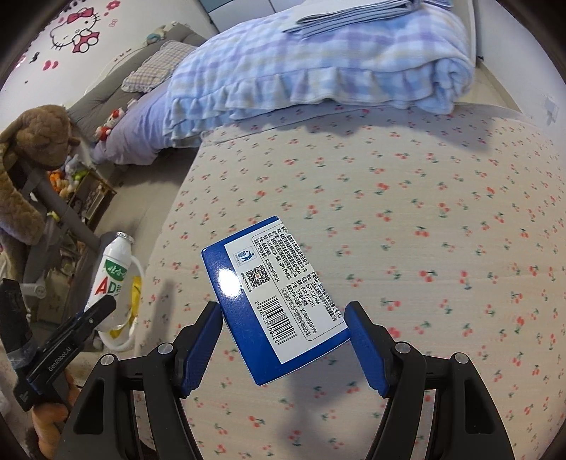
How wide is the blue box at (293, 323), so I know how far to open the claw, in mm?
56 mm
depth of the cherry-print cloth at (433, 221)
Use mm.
188 mm
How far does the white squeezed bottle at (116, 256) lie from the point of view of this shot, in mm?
185 mm
